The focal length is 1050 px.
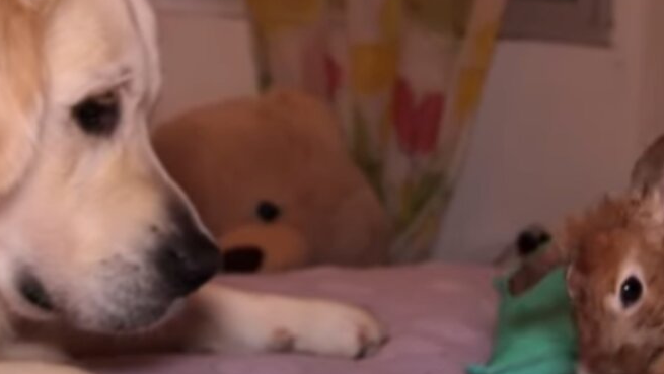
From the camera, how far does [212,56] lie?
2.58 metres

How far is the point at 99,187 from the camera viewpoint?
1.13 m

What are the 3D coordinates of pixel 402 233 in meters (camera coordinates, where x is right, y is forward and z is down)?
(0.18, 2.62, 0.12)

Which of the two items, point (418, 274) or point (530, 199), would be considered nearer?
point (418, 274)

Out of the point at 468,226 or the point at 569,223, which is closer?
the point at 569,223

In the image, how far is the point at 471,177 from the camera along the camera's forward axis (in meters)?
2.88

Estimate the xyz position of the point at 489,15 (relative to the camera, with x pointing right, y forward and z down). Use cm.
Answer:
(39, 261, -43)

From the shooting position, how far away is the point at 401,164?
8.52ft

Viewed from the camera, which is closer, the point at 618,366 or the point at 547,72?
the point at 618,366

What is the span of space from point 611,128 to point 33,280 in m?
2.15

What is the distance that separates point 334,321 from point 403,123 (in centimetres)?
122

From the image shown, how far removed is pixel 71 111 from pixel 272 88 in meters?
1.41

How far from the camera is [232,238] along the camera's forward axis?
222cm

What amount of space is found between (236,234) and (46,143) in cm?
116

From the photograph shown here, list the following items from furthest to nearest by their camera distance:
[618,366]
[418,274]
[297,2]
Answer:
[297,2] > [418,274] > [618,366]

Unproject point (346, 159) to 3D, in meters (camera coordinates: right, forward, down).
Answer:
(0.03, 2.44, -0.06)

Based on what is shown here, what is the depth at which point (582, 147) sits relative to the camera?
116 inches

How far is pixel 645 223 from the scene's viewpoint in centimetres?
100

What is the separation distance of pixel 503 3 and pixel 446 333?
51.6 inches

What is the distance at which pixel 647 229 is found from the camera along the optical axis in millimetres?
995

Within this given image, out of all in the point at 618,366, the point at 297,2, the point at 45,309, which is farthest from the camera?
the point at 297,2

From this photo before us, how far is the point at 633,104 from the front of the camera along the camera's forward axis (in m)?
2.94

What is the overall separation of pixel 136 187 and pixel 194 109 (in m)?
1.24
